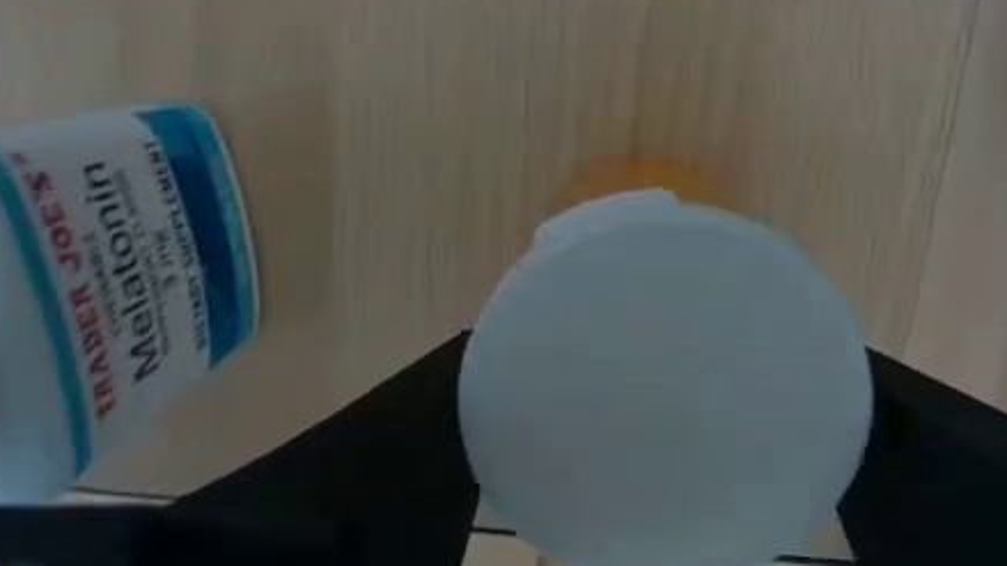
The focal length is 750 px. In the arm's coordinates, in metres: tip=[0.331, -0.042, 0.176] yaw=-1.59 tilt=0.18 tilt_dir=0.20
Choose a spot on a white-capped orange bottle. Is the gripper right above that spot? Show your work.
White-capped orange bottle: pixel (661, 386)
Spot straight below the gripper: (663, 372)
Offset right in the picture ≈ -0.001 m
Offset up in the picture ≈ 0.010 m
Picture right, in the arm's axes = (cos(yaw), sin(yaw)) = (cos(-1.59), sin(-1.59)) = (-0.019, -1.000)
Picture up, in the arm's axes = (-sin(yaw), cos(yaw)) = (1.000, -0.019)
Move = offset right · picture right + offset up · picture up = -0.001 · (-0.019, -1.000) + 0.010 · (1.000, -0.019) = (0.010, 0.001) m
New position = tip + move = (0.331, -0.042) + (0.010, 0.001) = (0.341, -0.041) m
Distance to move = √(0.010² + 0.001²) = 0.010 m
Lined up (within 0.02 m)? 0.010 < 0.02, so yes
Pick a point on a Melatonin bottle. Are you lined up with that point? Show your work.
Melatonin bottle: pixel (72, 292)
Spot straight below the gripper: (663, 372)
Offset right in the picture ≈ -0.076 m
Offset up in the picture ≈ 0.016 m
Picture right, in the arm's axes = (cos(yaw), sin(yaw)) = (cos(-1.59), sin(-1.59)) = (-0.019, -1.000)
Picture up, in the arm's axes = (-sin(yaw), cos(yaw)) = (1.000, -0.019)
Move = offset right · picture right + offset up · picture up = -0.076 · (-0.019, -1.000) + 0.016 · (1.000, -0.019) = (0.017, 0.076) m
New position = tip + move = (0.331, -0.042) + (0.017, 0.076) = (0.348, 0.034) m
Distance to move = √(0.017² + 0.076²) = 0.078 m
Lined up (within 0.02 m)? 0.078 ≥ 0.02, so no
